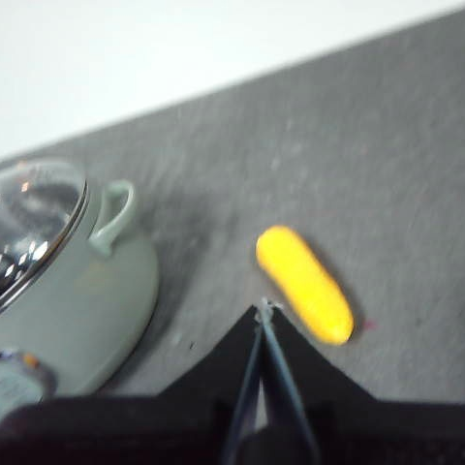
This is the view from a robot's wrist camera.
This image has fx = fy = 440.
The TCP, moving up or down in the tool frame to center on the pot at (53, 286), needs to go 8.5 cm down.
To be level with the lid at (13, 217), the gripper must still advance 31.4 cm.
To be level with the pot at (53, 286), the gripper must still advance 18.7 cm.
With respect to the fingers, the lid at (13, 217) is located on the left.
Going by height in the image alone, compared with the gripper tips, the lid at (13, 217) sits higher.
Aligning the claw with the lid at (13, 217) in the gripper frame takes 25.6 cm to the left and 7.5 cm down.
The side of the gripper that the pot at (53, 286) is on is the left.
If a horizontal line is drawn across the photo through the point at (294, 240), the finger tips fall below it.
